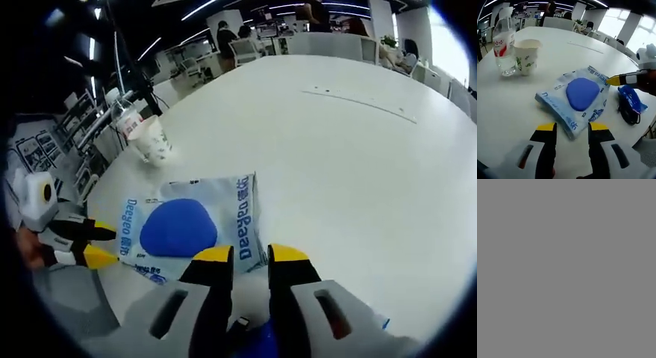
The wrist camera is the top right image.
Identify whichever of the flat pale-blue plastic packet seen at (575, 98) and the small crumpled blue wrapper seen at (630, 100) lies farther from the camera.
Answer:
small crumpled blue wrapper
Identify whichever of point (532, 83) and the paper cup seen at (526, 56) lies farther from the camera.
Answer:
point (532, 83)
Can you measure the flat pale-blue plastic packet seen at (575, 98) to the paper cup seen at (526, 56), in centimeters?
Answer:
14.3
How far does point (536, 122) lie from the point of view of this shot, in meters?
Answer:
0.128
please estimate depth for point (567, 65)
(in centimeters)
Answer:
26.5
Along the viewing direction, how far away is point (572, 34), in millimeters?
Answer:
667
